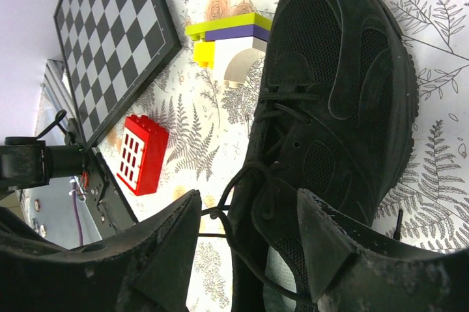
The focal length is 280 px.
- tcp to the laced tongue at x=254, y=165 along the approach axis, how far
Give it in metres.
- about 0.026 m
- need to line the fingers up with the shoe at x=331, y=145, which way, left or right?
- right
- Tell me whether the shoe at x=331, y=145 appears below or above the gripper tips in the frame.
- above
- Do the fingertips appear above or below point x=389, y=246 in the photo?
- above
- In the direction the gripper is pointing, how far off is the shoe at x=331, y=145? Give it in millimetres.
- about 32 mm
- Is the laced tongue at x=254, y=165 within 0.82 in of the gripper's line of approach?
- yes
